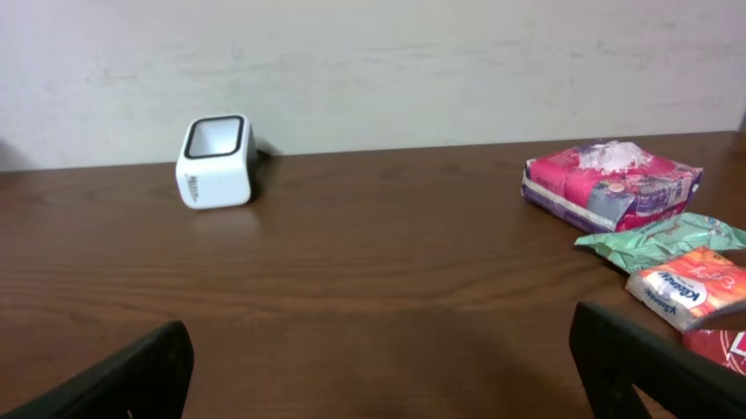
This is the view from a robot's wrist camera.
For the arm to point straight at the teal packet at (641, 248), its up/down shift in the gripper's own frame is 3.7 inches down.
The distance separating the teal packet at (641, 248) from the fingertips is 12.8 inches.
